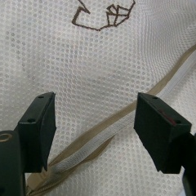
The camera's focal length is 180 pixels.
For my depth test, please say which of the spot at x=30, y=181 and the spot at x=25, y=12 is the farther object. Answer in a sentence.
The spot at x=25, y=12 sits farther back.
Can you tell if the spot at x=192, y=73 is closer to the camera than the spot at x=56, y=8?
No.
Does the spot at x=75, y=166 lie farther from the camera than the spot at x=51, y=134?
Yes.
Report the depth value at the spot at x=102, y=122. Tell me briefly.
Roughly 5.6 inches.
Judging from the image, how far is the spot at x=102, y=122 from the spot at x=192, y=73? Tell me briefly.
Somewhere around 4.3 inches.
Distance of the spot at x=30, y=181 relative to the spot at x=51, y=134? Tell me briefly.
Looks like 1.7 inches.
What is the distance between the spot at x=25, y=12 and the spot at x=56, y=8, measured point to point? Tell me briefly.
Just about 1.0 inches.
